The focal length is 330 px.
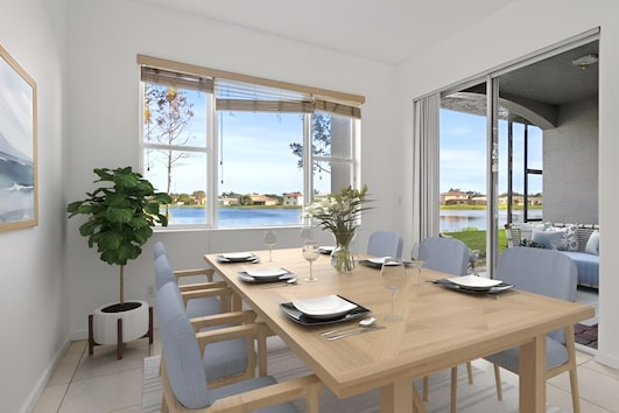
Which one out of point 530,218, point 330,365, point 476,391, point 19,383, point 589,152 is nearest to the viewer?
point 330,365

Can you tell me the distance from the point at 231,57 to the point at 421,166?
8.85ft

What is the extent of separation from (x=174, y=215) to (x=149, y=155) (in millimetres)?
667

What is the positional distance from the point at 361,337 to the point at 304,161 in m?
3.32

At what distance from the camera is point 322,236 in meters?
4.16

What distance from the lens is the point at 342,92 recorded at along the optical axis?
14.2 feet

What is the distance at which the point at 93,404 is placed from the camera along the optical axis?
2.02 meters

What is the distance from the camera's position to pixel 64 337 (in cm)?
280

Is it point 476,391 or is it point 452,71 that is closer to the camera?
point 476,391

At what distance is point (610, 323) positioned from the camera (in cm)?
251

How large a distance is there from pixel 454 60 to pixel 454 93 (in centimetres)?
38

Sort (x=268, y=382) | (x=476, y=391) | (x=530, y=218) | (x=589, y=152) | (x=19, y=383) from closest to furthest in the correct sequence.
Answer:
1. (x=268, y=382)
2. (x=19, y=383)
3. (x=476, y=391)
4. (x=589, y=152)
5. (x=530, y=218)

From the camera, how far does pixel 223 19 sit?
3.56m

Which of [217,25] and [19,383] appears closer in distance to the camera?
[19,383]

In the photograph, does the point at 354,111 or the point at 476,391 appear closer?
the point at 476,391

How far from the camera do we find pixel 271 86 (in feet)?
12.7

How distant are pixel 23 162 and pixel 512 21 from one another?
412cm

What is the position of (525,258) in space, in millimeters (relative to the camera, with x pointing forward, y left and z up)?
(1879, -1209, -291)

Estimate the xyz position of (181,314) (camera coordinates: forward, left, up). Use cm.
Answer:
(93, 36, -30)

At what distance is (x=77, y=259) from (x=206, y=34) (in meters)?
2.59

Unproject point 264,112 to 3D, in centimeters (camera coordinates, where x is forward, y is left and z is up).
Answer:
(394, 54, 111)

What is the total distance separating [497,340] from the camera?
1.09 m

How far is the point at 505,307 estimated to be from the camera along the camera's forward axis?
136 cm
